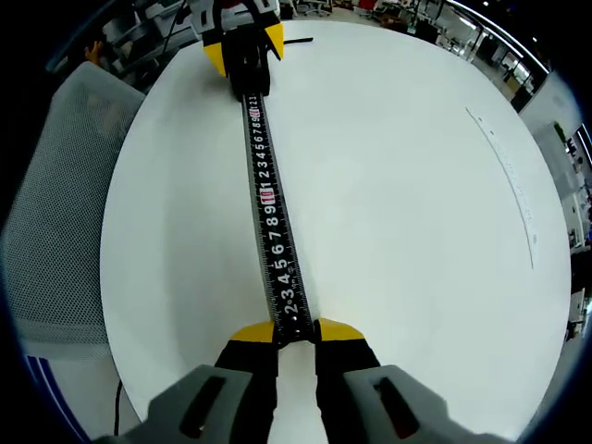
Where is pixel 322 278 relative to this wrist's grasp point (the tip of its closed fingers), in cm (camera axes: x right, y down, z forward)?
(1.2, -2.7, 0.8)

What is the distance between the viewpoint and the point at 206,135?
0.566ft

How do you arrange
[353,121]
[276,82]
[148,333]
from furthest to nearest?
[276,82] → [353,121] → [148,333]

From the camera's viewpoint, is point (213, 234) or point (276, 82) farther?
point (276, 82)

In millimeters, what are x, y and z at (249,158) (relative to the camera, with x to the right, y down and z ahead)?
(-41, -59, 153)

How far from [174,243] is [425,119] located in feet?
1.008

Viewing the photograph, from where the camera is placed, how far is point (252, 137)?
0.512 feet

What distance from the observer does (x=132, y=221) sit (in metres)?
0.148

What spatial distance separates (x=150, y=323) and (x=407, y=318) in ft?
0.709

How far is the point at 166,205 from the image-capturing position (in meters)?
0.151

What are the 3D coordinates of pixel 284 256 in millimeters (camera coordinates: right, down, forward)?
(-9, 18, 126)

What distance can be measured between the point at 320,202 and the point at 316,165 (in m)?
0.034

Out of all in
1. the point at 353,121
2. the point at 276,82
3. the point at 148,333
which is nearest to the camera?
the point at 148,333

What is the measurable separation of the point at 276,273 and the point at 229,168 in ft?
0.331

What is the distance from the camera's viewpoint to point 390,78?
0.207m

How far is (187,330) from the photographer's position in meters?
0.122

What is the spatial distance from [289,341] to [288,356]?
0.90 inches

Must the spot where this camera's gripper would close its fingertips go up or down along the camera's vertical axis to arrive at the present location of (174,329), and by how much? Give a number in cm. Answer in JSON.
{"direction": "down", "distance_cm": 2.1}

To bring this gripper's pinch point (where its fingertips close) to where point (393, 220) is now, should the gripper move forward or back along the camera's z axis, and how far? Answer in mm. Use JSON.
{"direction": "forward", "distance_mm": 19}

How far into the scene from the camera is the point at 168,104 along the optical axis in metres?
0.199

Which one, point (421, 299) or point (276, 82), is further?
point (276, 82)

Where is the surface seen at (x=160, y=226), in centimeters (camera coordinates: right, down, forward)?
(-12.6, -0.3, 14.6)

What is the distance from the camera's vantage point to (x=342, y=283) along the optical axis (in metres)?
0.132

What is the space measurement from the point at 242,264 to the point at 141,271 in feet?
0.346

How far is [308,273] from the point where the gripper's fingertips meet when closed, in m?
0.032

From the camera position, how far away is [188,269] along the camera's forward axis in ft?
0.443

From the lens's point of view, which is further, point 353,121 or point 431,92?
point 431,92
